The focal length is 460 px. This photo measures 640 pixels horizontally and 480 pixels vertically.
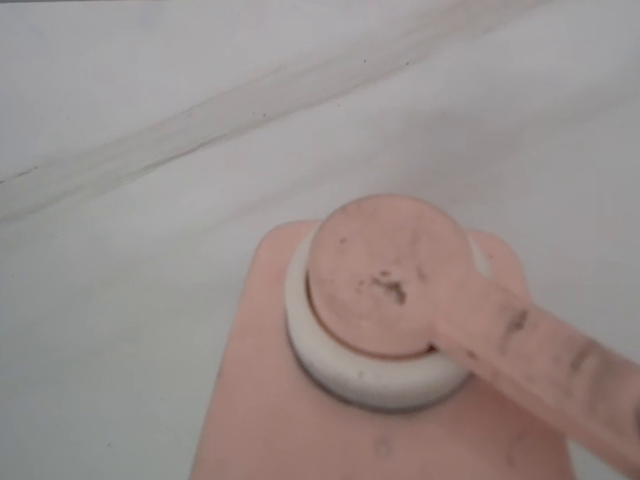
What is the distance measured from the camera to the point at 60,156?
0.185 metres

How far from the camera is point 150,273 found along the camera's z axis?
16.1cm

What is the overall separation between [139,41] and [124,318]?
10.9 centimetres

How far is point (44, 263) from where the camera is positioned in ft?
0.560

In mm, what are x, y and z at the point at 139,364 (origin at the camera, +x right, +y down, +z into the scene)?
(-55, 36, 152)

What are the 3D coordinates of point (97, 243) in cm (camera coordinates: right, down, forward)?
(-7.7, 0.0, 16.9)

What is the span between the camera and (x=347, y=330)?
0.215 feet

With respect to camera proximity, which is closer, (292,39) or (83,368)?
(83,368)

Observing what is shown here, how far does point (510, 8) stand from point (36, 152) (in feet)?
0.623

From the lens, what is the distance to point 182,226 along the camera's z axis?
16.4 centimetres

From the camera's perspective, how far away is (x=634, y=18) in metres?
0.154

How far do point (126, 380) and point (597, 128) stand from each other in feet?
0.560

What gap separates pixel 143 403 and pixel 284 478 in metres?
0.099

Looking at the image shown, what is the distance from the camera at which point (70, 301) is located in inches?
6.44

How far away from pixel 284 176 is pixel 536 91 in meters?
0.094

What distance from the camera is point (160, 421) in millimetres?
145

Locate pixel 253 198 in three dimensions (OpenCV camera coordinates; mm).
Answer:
(-22, -14, 163)

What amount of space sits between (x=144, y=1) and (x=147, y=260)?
0.111 meters

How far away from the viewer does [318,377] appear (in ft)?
0.221

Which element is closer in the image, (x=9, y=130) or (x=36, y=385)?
(x=36, y=385)

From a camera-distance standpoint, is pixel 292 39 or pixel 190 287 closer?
pixel 190 287
